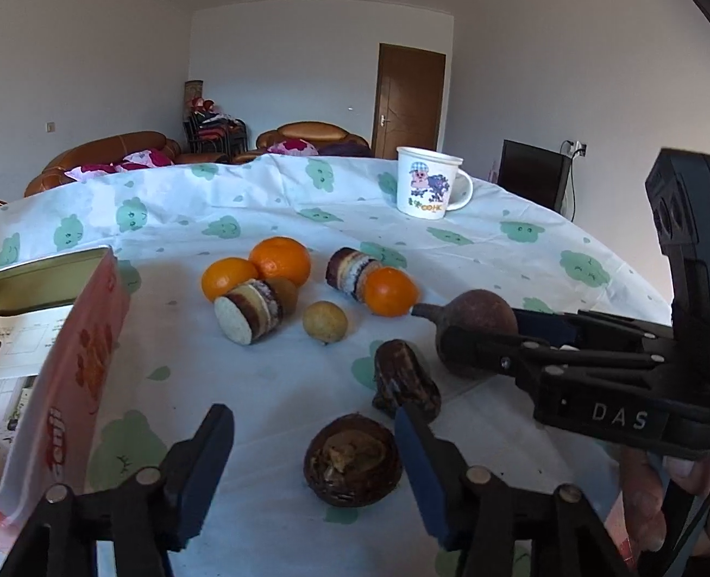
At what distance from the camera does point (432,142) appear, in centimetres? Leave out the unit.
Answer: 412.6
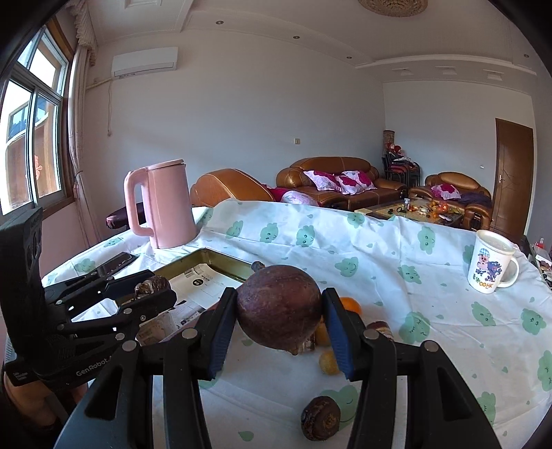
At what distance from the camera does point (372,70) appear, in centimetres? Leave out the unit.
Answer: 295.8
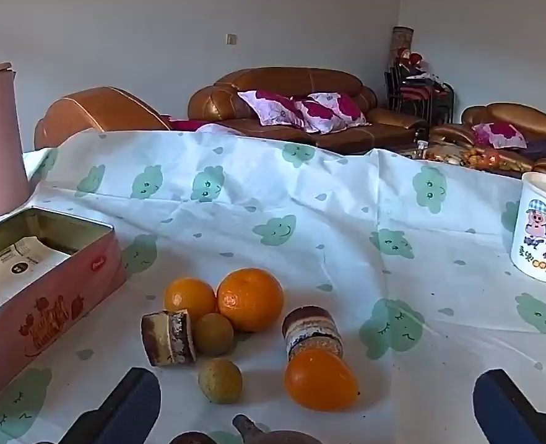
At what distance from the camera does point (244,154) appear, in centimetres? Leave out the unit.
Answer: 50.3
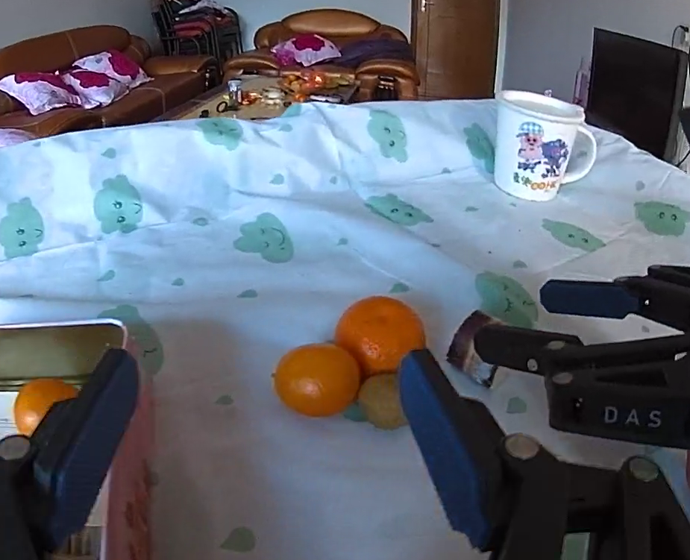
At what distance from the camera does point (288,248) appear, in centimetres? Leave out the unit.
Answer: 34.0
